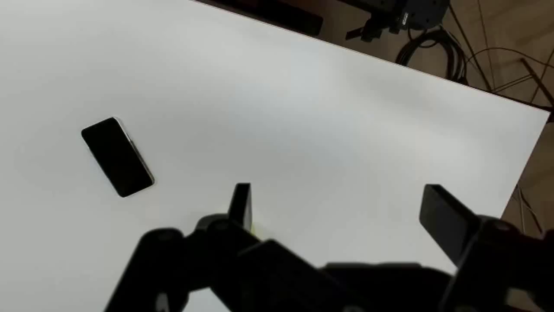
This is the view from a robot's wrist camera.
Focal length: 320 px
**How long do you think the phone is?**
Around 14.6cm

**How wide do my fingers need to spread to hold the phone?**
Around 7.6cm

